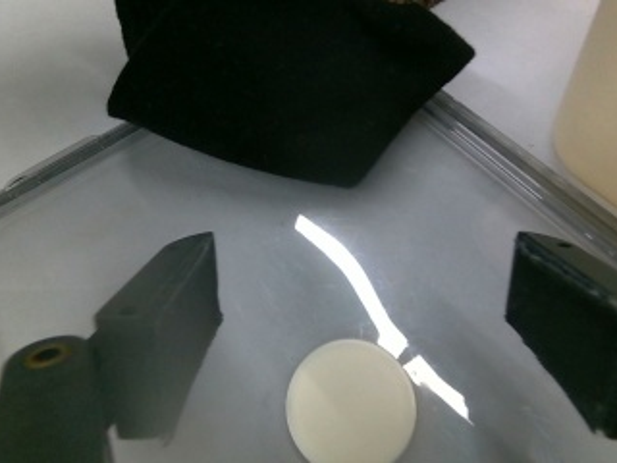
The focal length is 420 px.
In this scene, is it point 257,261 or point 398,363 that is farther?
point 257,261

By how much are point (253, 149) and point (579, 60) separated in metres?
0.109

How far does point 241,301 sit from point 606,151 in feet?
0.409

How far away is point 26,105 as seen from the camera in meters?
0.212

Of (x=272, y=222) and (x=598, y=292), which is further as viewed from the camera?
(x=272, y=222)

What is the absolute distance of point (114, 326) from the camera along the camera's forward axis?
0.062 meters

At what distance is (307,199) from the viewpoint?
157mm

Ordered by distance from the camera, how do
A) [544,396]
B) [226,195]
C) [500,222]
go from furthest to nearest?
1. [226,195]
2. [500,222]
3. [544,396]

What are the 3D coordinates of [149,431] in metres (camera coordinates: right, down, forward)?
(-0.024, 0.031, 0.065)

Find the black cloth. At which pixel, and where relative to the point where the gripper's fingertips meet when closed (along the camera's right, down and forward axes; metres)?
[294, 78], offset (-0.018, -0.058, 0.029)

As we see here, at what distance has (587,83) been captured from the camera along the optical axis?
12.1 centimetres

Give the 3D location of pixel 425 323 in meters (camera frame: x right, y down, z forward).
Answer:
(0.036, 0.028, 0.127)

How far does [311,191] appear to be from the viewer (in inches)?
6.24

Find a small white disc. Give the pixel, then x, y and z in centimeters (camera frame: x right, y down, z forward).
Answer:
(351,400), at (1.2, 4.6, 11.3)

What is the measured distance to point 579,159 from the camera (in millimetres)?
137

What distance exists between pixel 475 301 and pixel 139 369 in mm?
100

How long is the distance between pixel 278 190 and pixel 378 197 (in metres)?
0.038

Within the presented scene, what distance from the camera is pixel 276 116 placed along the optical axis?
0.147 metres

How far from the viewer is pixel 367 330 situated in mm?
129
